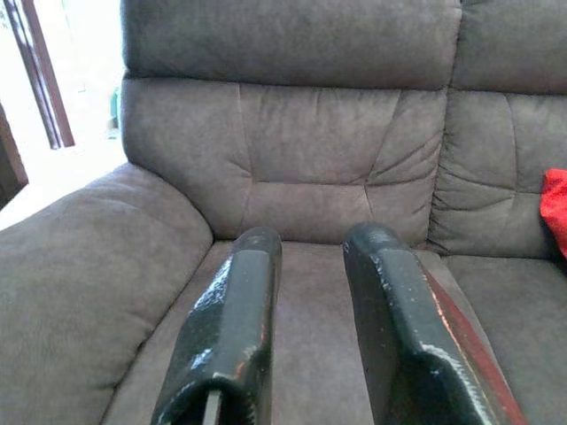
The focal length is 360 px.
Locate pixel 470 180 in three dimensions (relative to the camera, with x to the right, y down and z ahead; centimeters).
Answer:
(37.5, -4.6, 70.3)

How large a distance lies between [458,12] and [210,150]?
20.82 inches

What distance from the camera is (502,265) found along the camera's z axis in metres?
0.678

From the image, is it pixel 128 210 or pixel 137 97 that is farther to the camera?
pixel 137 97

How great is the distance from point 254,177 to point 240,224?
0.100 m

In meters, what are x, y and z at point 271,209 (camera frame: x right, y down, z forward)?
(-0.020, 0.011, 0.717)

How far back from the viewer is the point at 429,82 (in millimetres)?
697

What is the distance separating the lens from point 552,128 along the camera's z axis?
0.671 meters

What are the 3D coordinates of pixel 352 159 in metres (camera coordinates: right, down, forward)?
(0.139, -0.086, 0.703)

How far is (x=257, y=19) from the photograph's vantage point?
655 mm

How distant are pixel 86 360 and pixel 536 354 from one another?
571 mm

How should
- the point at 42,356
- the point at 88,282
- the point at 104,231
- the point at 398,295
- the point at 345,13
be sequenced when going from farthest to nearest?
the point at 345,13, the point at 104,231, the point at 88,282, the point at 42,356, the point at 398,295

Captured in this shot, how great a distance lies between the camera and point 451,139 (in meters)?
0.706

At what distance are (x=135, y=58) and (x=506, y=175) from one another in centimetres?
77.1

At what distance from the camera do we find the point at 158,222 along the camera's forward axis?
2.072 feet

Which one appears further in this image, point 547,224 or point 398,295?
point 547,224

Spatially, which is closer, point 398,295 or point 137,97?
point 398,295

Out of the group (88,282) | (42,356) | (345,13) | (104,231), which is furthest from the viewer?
(345,13)

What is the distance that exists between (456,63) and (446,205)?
0.275 meters

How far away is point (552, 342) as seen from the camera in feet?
1.615

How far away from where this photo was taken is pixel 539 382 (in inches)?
17.62

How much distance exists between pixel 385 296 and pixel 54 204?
680 mm

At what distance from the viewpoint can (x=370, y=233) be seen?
0.276 feet
